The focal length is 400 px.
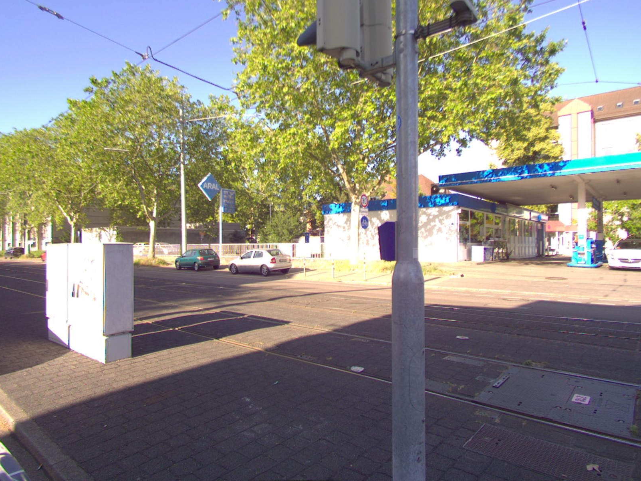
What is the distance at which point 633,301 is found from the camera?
11.2 metres

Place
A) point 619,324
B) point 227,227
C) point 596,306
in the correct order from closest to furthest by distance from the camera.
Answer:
point 619,324, point 596,306, point 227,227

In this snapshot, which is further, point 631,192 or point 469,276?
point 631,192

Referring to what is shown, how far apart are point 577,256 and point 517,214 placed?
15.6 meters

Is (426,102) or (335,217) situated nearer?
(426,102)

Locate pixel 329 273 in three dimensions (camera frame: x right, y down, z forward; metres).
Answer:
(0.47, 1.71, 20.96)

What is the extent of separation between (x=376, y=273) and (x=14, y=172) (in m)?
36.6

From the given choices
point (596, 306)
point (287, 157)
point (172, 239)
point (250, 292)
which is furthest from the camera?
point (172, 239)

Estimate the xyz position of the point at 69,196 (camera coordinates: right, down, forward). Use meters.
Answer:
(-25.24, -4.33, 39.05)

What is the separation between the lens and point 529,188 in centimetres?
2476

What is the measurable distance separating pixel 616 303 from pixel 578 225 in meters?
44.7

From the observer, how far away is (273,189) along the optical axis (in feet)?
179

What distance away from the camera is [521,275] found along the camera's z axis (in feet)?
58.1

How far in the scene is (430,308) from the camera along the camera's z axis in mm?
8787

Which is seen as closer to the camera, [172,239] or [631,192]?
[631,192]

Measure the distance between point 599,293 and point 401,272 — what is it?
26.8ft

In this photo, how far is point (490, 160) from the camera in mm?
61847

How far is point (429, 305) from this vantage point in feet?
30.3

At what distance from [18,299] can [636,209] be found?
165ft

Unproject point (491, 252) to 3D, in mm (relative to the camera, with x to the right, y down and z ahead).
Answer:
(10293, 713, 24693)

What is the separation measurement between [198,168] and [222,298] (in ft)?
75.5

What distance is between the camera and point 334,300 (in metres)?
9.94

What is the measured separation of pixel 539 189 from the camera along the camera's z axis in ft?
82.9
